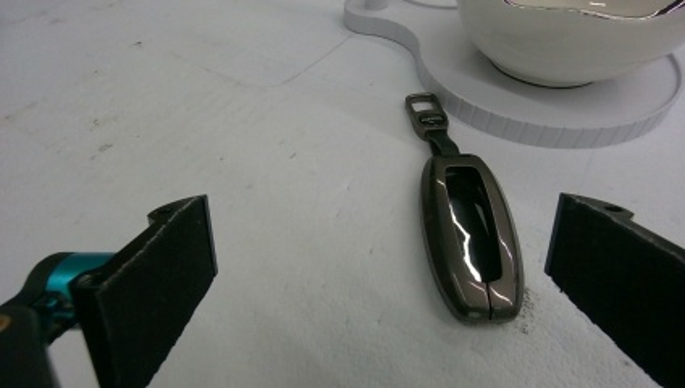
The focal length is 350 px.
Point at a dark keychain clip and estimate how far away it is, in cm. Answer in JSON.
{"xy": [469, 231], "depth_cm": 15.8}
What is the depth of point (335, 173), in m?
0.203
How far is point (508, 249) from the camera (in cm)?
14.9
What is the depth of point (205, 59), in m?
0.292
